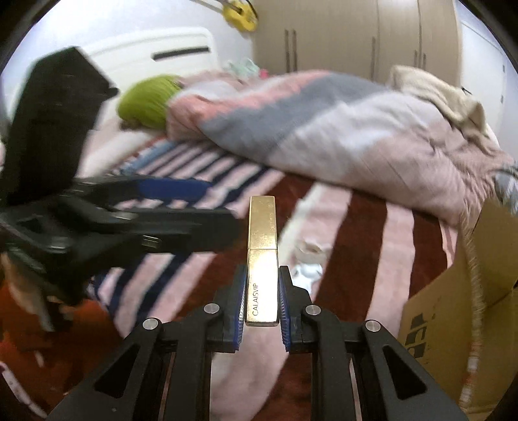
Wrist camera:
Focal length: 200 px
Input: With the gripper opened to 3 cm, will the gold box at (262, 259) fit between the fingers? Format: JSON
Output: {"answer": true}
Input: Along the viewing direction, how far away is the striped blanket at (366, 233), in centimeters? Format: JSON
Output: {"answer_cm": 28.3}
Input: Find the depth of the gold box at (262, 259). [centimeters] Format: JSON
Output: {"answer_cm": 11.4}
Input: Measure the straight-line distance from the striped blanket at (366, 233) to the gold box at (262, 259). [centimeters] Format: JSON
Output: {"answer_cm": 23.9}
